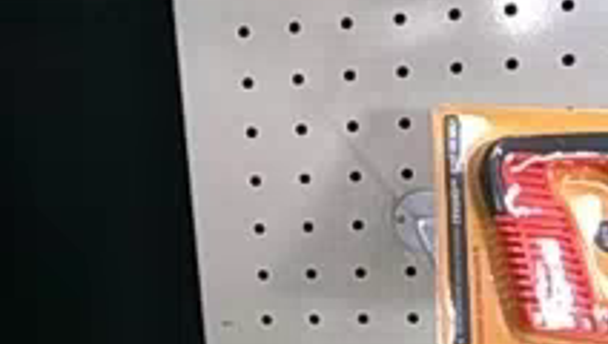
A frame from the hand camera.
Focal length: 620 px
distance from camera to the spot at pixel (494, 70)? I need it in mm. 361 millimetres.
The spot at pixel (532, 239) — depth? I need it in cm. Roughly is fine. 28 centimetres.
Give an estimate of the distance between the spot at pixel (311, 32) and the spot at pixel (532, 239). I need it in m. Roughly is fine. 0.16 metres.
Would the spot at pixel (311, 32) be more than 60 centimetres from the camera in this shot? No.
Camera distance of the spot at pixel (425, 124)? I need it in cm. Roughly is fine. 37 centimetres.
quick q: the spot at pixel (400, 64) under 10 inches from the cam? No.
